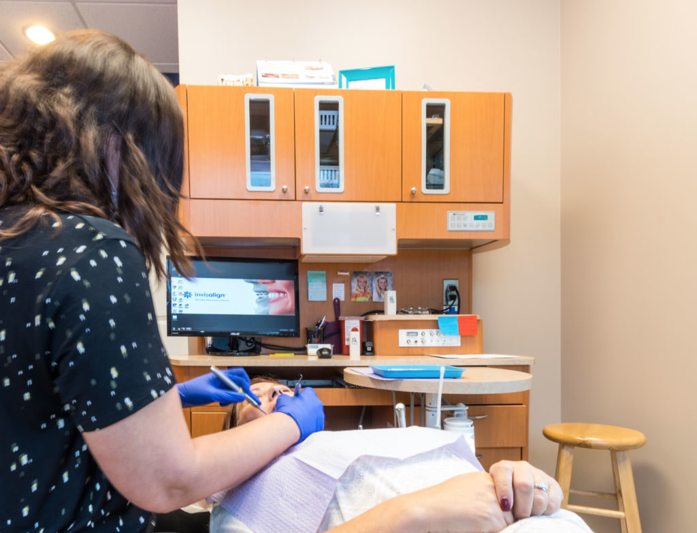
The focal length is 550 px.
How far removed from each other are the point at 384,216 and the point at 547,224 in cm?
106

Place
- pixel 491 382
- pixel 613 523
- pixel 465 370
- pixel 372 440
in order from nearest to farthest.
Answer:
pixel 372 440
pixel 491 382
pixel 465 370
pixel 613 523

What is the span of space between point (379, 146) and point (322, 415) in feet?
5.53

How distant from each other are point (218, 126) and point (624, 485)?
220cm

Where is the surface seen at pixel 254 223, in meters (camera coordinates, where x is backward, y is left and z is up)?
(-2.51, 0.43, 0.19)

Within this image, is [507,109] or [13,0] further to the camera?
[13,0]

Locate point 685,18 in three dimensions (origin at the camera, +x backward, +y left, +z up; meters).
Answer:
(-2.07, -1.26, 0.92)

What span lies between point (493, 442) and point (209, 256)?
156cm

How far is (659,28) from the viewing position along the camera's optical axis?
7.29ft

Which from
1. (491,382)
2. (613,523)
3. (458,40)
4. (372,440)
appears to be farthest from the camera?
(458,40)

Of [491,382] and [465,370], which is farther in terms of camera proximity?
[465,370]

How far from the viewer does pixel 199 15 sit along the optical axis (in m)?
2.90

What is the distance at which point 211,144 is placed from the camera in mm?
2514

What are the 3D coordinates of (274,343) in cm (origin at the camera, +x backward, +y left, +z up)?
(-285, 38, -40)

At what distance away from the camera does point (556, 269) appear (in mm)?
3047

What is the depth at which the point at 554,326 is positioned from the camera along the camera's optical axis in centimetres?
304

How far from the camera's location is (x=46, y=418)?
0.59 metres

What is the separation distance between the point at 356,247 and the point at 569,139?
1344 mm

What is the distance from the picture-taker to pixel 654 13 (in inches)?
89.1

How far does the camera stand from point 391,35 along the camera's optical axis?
3000 millimetres

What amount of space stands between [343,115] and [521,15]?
1286 millimetres

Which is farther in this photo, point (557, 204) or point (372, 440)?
point (557, 204)

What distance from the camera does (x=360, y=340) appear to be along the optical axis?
265 cm
